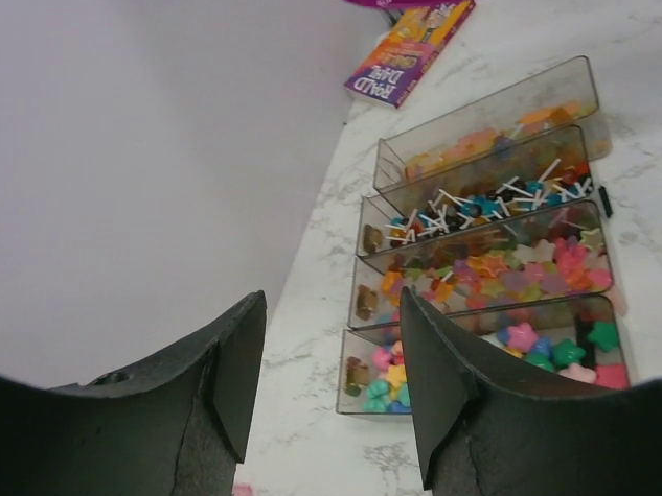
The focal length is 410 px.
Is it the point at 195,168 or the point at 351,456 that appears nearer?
the point at 351,456

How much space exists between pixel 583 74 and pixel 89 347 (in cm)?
56.6

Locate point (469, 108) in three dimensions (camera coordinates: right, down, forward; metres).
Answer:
(0.154, -0.157, 0.455)

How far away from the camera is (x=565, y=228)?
1.126ft

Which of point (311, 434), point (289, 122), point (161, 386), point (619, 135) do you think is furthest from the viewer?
point (289, 122)

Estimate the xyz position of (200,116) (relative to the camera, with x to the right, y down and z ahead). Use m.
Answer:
(-0.165, -0.166, 0.518)

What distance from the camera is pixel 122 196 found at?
45.5 centimetres

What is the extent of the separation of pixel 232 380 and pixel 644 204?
1.241 ft

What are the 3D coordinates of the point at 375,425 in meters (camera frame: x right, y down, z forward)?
(0.045, 0.180, 0.411)

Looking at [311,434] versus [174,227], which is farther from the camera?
[174,227]

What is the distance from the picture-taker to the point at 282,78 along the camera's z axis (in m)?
0.611

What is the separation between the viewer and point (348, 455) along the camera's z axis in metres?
0.416

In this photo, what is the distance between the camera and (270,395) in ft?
1.738

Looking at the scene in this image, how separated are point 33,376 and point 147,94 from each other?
32.1 centimetres

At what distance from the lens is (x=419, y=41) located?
2.100 ft

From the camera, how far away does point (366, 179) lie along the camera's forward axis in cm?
59.9

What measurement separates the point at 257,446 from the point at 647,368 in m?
0.416

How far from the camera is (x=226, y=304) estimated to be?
1.795 ft

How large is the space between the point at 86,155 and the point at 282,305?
0.309 metres

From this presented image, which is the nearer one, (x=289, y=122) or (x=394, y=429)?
(x=394, y=429)

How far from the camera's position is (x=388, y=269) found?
456mm

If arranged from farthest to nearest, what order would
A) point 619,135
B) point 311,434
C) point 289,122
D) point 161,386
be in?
point 289,122, point 311,434, point 619,135, point 161,386

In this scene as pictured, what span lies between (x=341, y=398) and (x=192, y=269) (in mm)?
253
